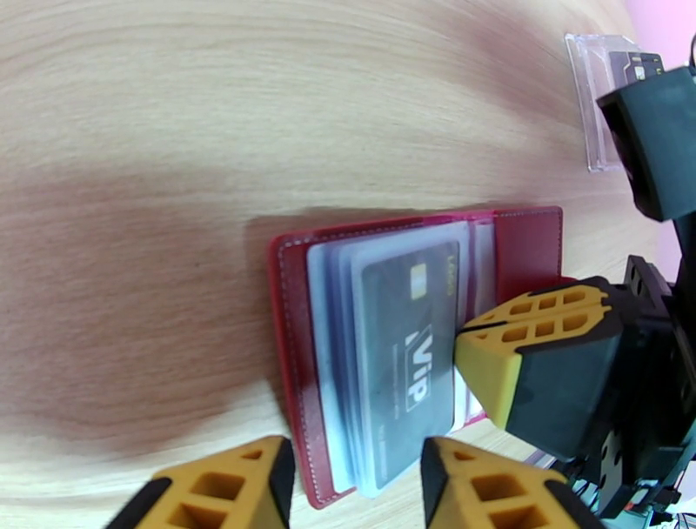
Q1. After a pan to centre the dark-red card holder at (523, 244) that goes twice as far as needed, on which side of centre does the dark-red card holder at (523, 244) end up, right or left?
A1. Left

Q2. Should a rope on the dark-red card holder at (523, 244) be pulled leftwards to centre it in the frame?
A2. Yes

